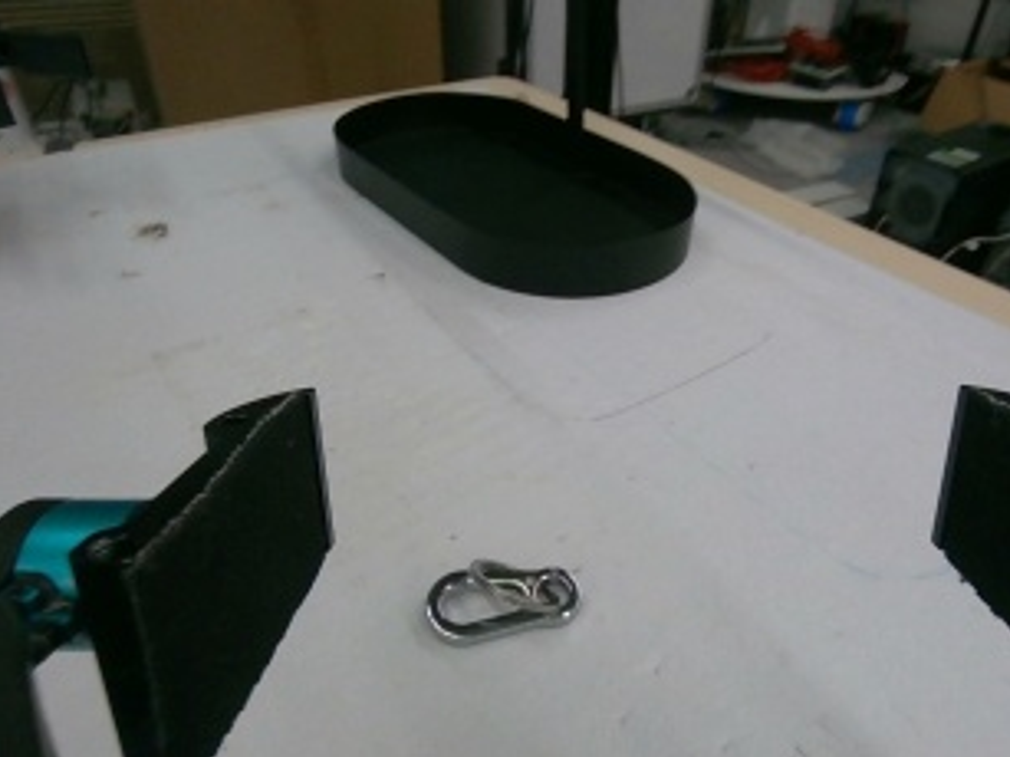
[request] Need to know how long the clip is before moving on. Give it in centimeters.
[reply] 4.6
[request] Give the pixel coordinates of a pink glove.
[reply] not found
